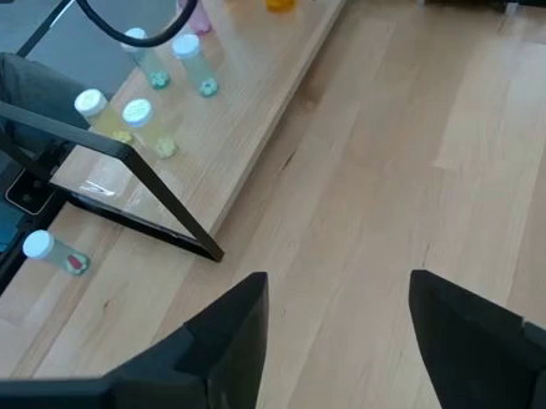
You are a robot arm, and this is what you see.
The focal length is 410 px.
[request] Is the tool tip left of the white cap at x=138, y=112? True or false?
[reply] false
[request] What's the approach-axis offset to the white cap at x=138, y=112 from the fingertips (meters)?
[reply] Approximately 0.268 m.
